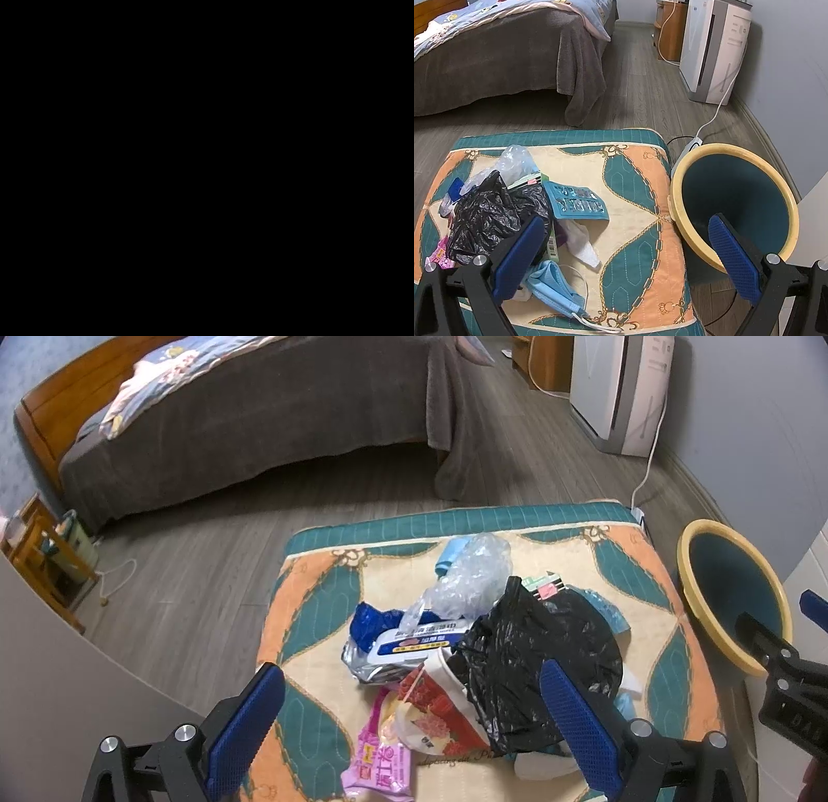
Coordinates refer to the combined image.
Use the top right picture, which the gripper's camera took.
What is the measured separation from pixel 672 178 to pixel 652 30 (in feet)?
9.368

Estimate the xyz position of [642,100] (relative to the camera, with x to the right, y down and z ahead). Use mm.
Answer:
(105, -339, 980)

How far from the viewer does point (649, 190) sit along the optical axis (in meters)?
0.329

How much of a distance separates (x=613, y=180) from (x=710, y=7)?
34.59 inches

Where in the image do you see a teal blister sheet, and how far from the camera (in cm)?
(577, 204), 27.1 cm

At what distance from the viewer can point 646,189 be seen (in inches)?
13.08

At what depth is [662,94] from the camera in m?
1.039

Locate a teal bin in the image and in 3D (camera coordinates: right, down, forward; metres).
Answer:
(735,203), at (0.274, 0.087, 0.431)

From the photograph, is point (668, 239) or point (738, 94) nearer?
point (668, 239)

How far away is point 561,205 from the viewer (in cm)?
24.9

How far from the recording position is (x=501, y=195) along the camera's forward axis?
0.225 m

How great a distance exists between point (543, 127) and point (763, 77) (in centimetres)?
101.9

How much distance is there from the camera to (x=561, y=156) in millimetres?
382

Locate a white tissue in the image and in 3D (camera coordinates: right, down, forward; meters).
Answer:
(582,246), at (-0.054, 0.109, 0.267)

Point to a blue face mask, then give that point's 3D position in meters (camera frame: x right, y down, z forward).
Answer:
[556, 289], at (-0.075, 0.140, 0.196)

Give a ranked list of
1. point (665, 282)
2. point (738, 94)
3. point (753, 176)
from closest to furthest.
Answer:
point (665, 282), point (753, 176), point (738, 94)

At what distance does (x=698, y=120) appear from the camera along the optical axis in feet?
2.902

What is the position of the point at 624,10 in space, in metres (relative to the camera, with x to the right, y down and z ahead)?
(0.031, -2.356, 2.382)

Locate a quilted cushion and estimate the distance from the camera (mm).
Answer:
(638, 209), 307 mm

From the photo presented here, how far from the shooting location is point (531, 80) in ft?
2.350

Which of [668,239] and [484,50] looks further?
[484,50]

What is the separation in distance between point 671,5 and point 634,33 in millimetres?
1177
